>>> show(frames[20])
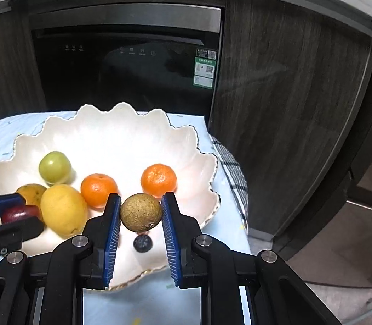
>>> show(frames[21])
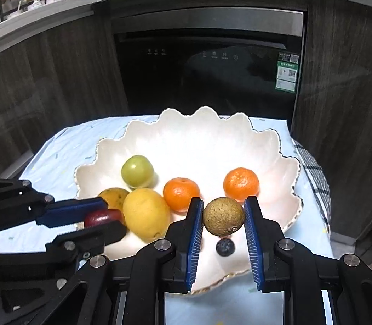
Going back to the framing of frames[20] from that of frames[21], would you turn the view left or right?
right
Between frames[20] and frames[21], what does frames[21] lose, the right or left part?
right
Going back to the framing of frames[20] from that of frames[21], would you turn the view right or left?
right
